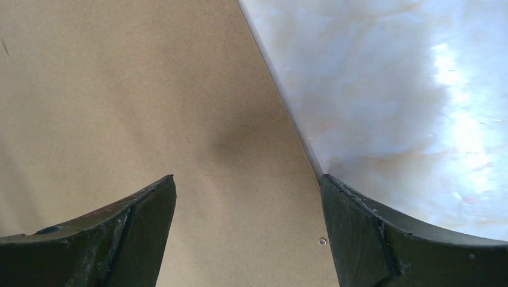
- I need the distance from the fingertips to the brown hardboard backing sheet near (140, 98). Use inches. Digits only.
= 4.5
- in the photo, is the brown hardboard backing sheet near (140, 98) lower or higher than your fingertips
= higher
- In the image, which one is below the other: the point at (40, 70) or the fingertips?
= the fingertips
